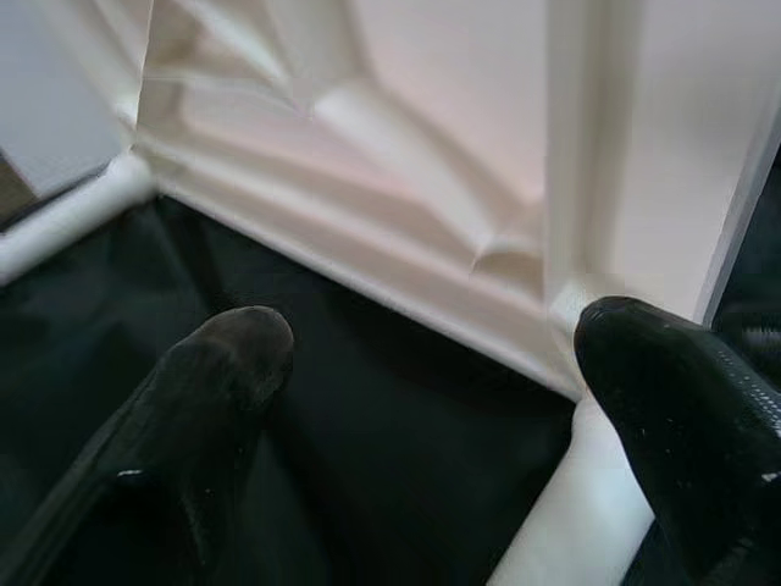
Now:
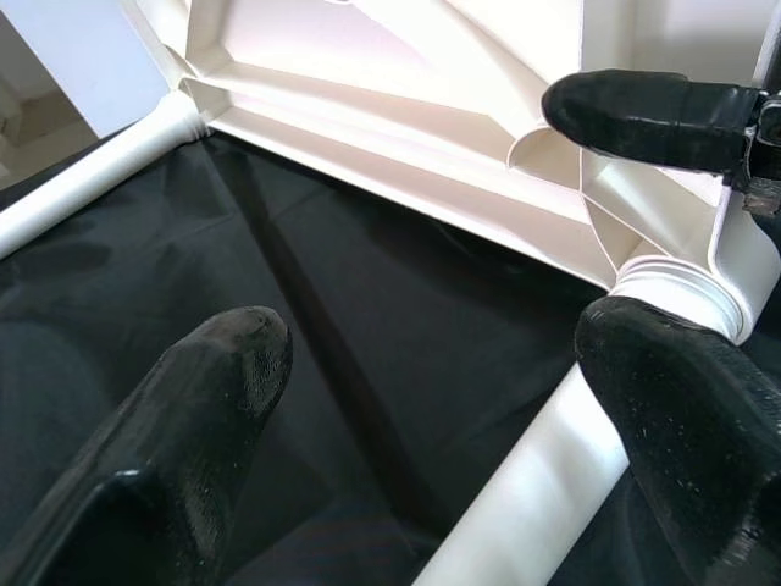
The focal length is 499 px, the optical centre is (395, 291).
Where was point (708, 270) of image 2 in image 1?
hidden
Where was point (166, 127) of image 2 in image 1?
[114, 191]
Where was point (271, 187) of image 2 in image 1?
[226, 256]
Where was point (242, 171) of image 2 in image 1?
[195, 237]
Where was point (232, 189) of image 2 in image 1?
[184, 258]
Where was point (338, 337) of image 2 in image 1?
[297, 429]
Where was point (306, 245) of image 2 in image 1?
hidden
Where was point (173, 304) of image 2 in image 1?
[118, 390]
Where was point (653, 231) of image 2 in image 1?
hidden
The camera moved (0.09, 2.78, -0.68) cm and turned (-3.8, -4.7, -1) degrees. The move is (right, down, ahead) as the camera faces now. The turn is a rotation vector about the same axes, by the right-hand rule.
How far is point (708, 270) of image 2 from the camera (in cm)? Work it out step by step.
Match in image 1: hidden, so can't triangulate
Estimated depth ≈ 17.4 cm
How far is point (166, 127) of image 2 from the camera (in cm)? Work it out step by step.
Match in image 1: (114, 191)
Lens distortion: small
Without the rotation = (114, 191) rotated by (3.8, 4.7, 1) degrees = (164, 157)
Parallax in y = 157 - 127 = 30 px
Pixels from centre = 157 - 291 = -134 px
Depth = (focal length × move down - pixels from centre × move ahead) / parallax = (499 × 2.78 - (-134) × (-0.68)) / 30 = (1387.22 - 91.12) / 30 = 1296.1 / 30 = 43.2 cm
